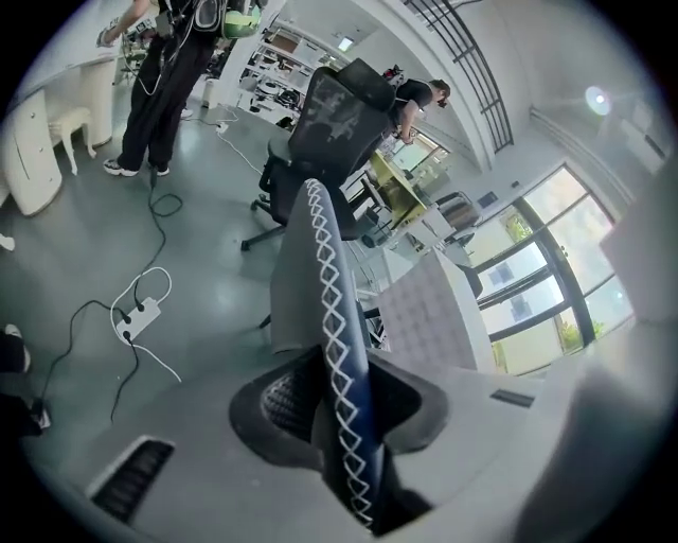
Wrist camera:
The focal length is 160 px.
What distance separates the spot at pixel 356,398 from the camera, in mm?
60 mm.
